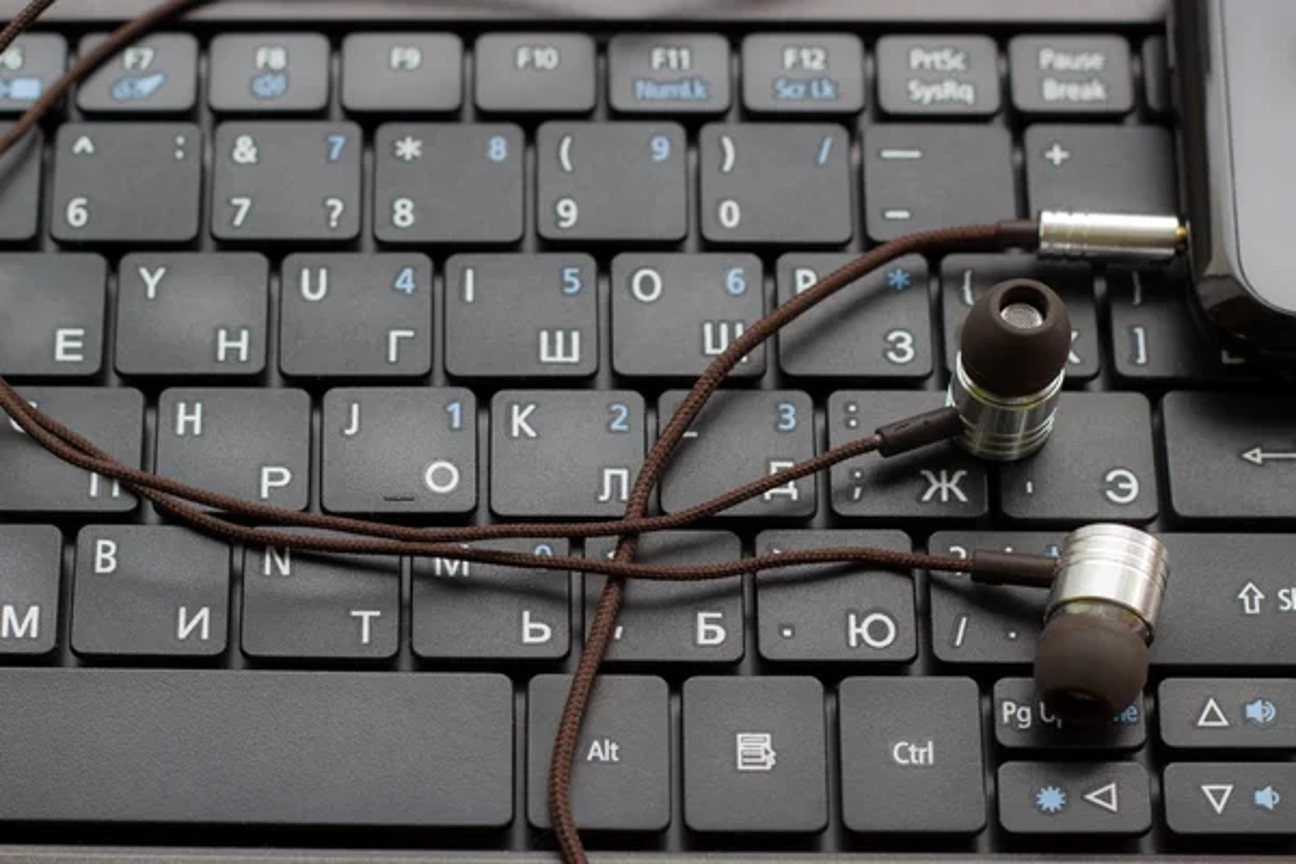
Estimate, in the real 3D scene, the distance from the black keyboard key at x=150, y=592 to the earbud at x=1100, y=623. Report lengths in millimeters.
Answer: 98mm
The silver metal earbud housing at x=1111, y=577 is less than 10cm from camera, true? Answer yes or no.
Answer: no
